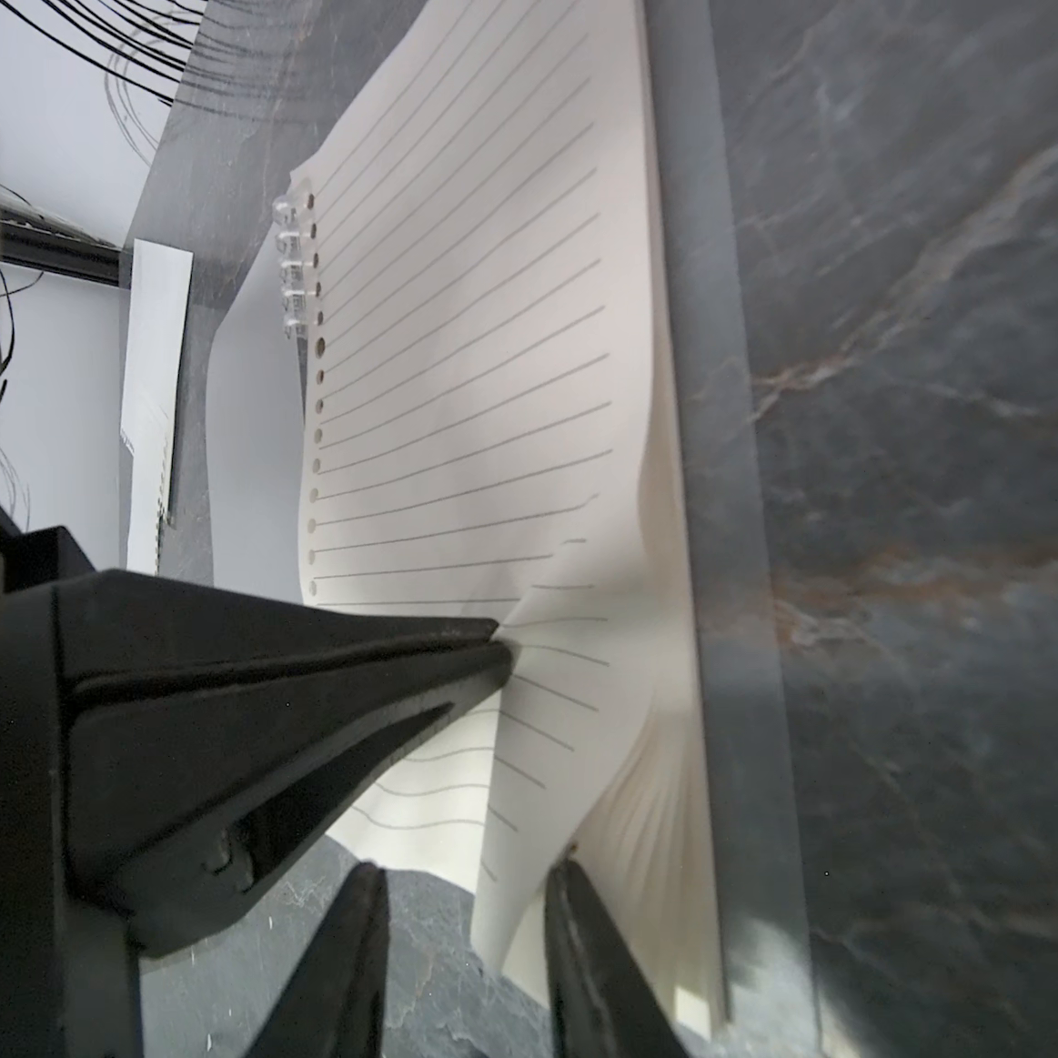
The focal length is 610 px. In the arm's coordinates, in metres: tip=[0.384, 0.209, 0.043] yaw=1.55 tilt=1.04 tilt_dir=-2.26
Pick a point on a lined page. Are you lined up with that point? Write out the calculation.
Lined page: at (479, 220)
Going straight down, the gripper lands at: (469, 890)
Error right in the picture ≈ -0.027 m
Error up in the picture ≈ 0.124 m
Picture right, in the arm's axes = (cos(yaw), sin(yaw)) = (cos(1.55), sin(1.55)) = (0.021, 1.000)
Picture up, in the arm's axes = (-sin(yaw), cos(yaw)) = (-1.000, 0.021)
Move = error right × picture right + error up × picture up = -0.027 × (0.021, 1.000) + 0.124 × (-1.000, 0.021) = (-0.125, -0.024) m
Goal = tip + move = (0.384, 0.209) + (-0.125, -0.024) = (0.259, 0.185) m
Distance to move = √((-0.125)² + (-0.024)²) = 0.127 m
Lined up (within 0.02 m)? 0.127 ≥ 0.02, so no
